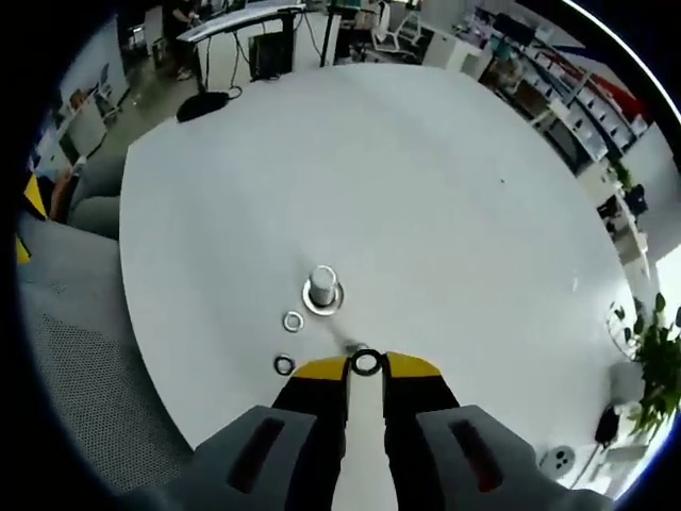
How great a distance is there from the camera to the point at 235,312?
184mm

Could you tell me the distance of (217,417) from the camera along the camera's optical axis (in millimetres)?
139

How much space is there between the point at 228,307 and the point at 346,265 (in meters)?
0.124

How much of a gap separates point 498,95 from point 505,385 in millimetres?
4720

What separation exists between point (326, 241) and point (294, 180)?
0.296ft

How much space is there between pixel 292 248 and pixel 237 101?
0.345 metres

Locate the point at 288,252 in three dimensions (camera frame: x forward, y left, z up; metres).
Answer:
(0.217, 0.066, 0.003)

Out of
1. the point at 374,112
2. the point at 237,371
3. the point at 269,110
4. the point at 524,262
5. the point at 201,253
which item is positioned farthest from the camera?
the point at 374,112

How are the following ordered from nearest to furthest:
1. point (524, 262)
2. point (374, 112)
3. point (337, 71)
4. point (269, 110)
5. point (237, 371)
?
point (237, 371), point (524, 262), point (269, 110), point (374, 112), point (337, 71)

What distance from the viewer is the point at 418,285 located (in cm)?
22.7

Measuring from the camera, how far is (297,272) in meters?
0.211

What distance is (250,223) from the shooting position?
222mm

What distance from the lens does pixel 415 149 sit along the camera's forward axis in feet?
1.040

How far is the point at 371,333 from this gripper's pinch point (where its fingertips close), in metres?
0.074

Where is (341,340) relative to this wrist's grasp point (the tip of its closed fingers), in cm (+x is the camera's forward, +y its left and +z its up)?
(6.5, 2.4, -2.1)

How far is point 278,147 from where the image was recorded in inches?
10.71

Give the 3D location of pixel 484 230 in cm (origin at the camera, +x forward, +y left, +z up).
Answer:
(27.6, -17.9, 3.5)

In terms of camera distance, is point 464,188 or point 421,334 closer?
point 421,334

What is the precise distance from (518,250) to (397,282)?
21.5 centimetres

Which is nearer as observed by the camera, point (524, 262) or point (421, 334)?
point (421, 334)

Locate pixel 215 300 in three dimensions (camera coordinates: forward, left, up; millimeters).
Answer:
(184, 135, -43)

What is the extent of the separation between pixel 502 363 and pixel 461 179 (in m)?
0.269

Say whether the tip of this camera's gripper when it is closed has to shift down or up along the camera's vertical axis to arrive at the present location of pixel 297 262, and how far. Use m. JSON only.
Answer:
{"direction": "up", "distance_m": 0.049}

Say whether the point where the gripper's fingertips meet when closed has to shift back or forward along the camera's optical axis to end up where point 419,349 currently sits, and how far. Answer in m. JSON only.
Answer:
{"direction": "forward", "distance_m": 0.073}

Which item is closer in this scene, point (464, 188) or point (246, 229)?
point (246, 229)

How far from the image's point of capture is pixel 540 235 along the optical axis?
30.5cm

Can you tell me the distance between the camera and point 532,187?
1.191 feet
